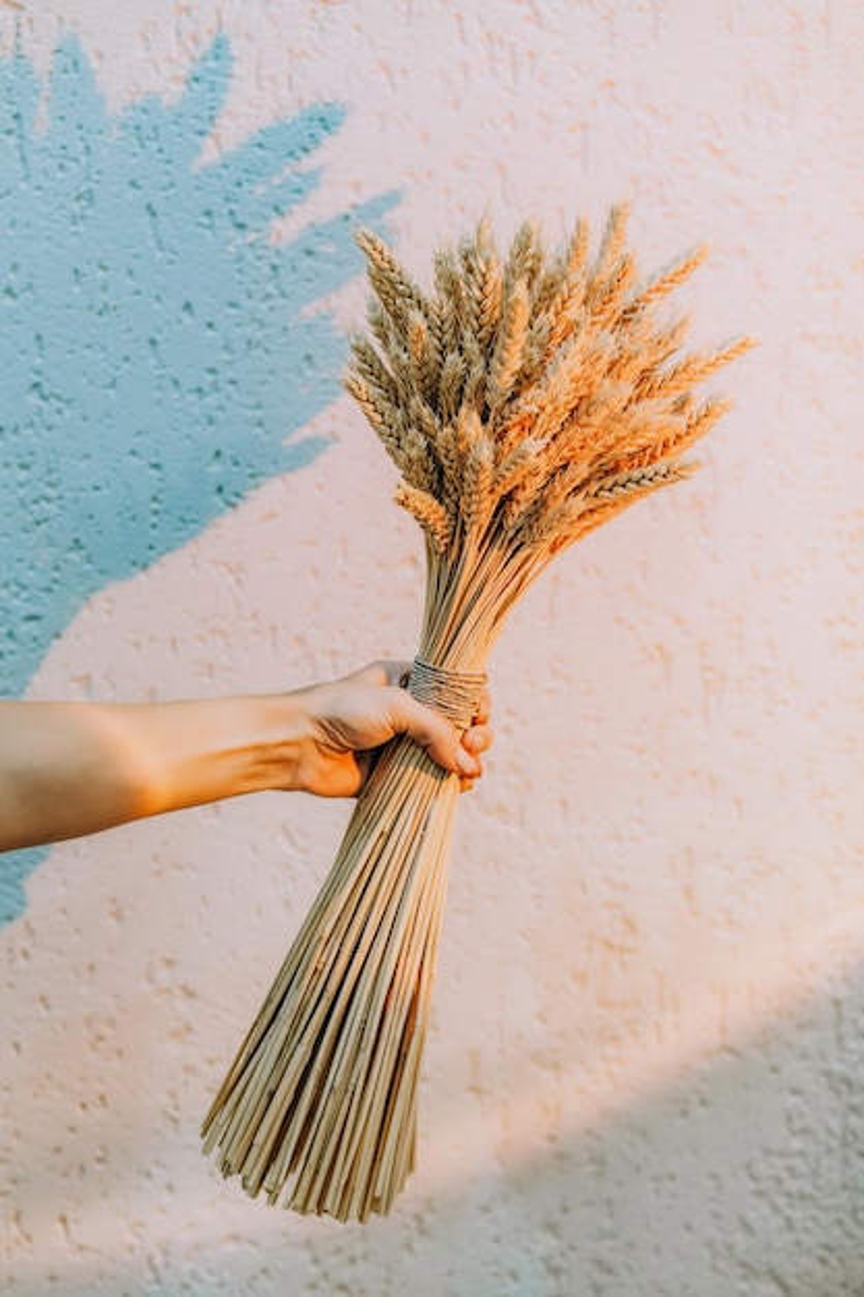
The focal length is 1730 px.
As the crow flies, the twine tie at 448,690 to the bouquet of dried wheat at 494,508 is 4 in.
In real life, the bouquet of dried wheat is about 22 in long.
